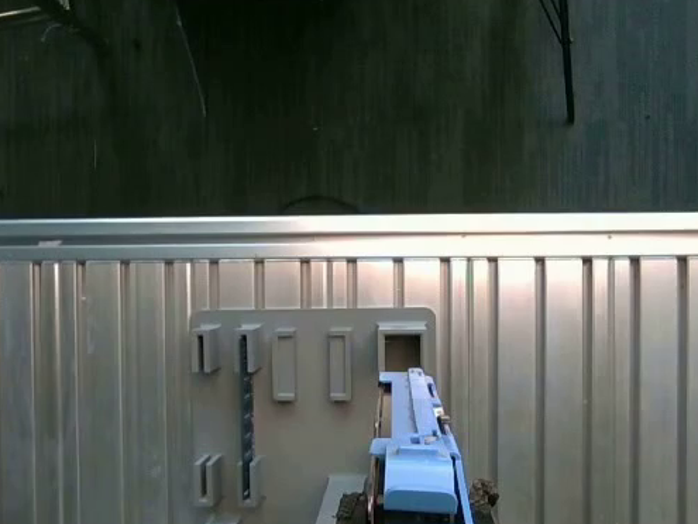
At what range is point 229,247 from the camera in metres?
0.48

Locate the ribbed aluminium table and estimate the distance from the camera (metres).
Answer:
(633, 361), 0.450 metres

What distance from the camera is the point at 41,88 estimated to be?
1341mm

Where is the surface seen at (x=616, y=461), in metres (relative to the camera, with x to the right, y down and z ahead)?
(0.226, 0.168, 0.450)

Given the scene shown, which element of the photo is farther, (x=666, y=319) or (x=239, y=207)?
(x=239, y=207)

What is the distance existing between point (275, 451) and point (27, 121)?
1.22m

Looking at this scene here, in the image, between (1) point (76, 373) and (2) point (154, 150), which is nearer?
(1) point (76, 373)

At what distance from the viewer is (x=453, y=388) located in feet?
1.52

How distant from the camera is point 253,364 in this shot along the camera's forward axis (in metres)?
0.45

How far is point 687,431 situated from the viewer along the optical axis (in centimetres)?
44.5

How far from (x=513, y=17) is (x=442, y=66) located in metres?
0.19

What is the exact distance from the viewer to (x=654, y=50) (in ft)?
3.92

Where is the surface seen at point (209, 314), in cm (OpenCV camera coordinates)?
(-11.7, 4.5, 47.5)

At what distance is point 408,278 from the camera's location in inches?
18.38

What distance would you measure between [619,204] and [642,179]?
0.07m

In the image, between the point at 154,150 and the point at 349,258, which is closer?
the point at 349,258

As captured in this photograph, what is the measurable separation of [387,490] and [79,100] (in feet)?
4.67

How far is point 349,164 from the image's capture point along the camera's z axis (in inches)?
49.64
